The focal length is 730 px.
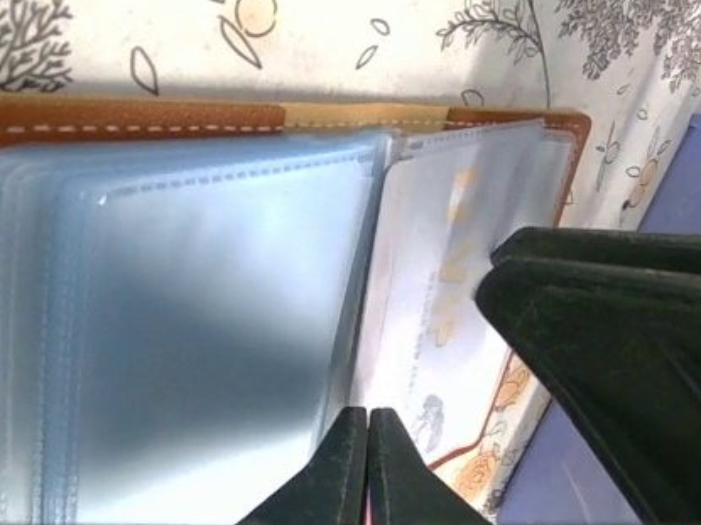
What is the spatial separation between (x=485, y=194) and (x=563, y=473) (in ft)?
0.476

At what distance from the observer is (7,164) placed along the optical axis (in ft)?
0.287

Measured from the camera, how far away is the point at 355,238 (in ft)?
0.444

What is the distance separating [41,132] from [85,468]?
49 mm

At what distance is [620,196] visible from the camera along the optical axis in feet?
0.736

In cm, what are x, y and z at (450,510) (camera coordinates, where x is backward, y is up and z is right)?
(-8.7, -3.1, 1.2)

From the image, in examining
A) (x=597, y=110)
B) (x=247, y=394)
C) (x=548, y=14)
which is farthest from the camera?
(x=597, y=110)

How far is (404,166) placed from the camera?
0.455ft

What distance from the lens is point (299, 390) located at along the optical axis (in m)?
0.142

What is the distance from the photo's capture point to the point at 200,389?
0.393 feet

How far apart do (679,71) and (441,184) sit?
4.25 inches

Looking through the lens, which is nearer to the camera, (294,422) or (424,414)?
(294,422)

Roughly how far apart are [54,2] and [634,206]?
0.635 feet

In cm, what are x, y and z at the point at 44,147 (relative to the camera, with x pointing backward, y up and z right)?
(-9.3, 1.4, -3.8)

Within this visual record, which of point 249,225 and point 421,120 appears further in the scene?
point 421,120

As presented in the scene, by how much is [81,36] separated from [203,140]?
0.022 meters

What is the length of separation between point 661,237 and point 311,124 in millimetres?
84

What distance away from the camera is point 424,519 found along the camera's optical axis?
0.274ft

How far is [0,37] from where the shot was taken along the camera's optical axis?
0.088 m

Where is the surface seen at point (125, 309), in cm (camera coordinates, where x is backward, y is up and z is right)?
(-10.2, -0.7, -3.1)

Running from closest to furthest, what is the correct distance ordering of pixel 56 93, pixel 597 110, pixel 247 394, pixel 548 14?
pixel 56 93, pixel 247 394, pixel 548 14, pixel 597 110

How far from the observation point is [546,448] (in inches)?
10.53

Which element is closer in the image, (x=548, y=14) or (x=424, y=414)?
(x=548, y=14)
